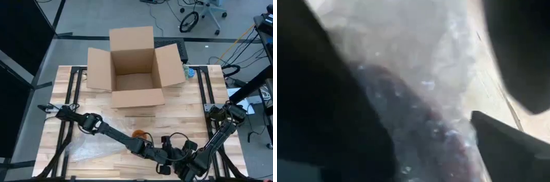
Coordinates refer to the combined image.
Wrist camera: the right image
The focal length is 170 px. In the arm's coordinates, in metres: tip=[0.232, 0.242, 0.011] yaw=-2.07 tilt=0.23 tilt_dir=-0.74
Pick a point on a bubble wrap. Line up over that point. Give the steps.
Bubble wrap: pixel (427, 123)
Spot straight below the gripper: (430, 110)
Error right in the picture ~ -0.003 m
Error up in the picture ~ -0.009 m
Picture right, in the arm's axes = (cos(yaw), sin(yaw)) = (cos(-2.07), sin(-2.07)) = (-0.479, -0.878)
Picture up, in the arm's axes = (-sin(yaw), cos(yaw)) = (0.878, -0.479)
Move = error right * picture right + error up * picture up = -0.003 * (-0.479, -0.878) + (-0.009) * (0.878, -0.479) = (-0.006, 0.007) m
Goal = tip + move = (0.232, 0.242) + (-0.006, 0.007) = (0.226, 0.249) m
Length of the move = sqrt((-0.006)**2 + 0.007**2) = 0.009 m
Lined up before moving (within 0.02 m)? 0.009 < 0.02, so yes
